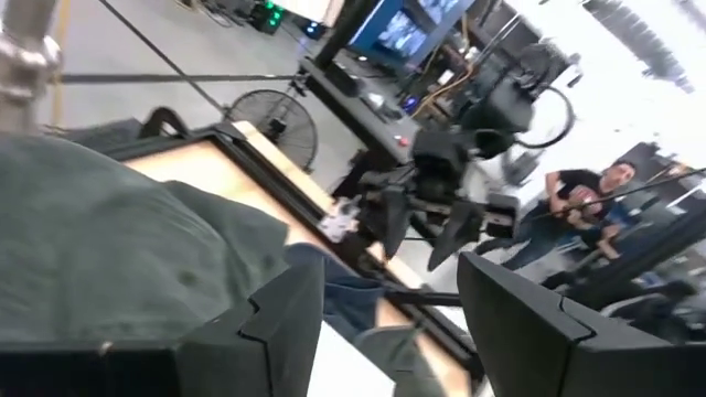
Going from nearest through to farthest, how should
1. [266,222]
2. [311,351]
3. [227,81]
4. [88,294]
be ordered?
[311,351], [88,294], [266,222], [227,81]

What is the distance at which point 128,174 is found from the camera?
24.5 centimetres

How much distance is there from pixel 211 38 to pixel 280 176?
3380 millimetres

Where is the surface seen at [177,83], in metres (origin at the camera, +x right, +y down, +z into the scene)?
(-1.274, -0.847, 2.525)

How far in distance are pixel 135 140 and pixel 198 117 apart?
2.027 metres

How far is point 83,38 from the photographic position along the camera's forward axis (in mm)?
2171

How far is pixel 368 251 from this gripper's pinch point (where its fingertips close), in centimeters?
67.4

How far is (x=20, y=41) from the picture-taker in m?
0.206

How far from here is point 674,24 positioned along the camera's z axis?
11.972 ft

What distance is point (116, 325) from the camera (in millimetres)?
180

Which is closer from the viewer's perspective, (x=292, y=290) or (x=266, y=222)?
(x=292, y=290)

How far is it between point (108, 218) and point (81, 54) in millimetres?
2491

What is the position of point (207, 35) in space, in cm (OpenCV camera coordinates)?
(-144.3, -162.3, 345.6)

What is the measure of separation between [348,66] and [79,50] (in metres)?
1.917

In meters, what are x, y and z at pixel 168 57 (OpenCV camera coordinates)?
(-1.418, -1.090, 2.674)

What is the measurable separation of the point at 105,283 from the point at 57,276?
26 mm

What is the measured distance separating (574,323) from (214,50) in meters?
3.824

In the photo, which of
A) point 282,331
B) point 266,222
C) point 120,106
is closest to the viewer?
point 282,331

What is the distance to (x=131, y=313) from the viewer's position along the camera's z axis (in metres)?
0.184

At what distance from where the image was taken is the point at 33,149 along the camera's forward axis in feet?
0.770

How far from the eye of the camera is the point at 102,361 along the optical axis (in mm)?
35

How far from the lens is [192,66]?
9.277 ft

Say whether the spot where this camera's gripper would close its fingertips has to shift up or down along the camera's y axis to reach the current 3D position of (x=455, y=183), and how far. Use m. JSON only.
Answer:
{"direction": "up", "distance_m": 0.040}

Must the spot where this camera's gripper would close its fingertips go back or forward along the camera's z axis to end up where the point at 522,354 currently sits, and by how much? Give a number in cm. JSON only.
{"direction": "back", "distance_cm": 3.8}

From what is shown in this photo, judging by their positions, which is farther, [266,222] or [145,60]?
[145,60]

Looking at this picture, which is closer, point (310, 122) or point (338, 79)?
point (338, 79)

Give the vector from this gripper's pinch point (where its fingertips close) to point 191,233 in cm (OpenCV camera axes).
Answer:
(-11.2, 0.0, 11.1)
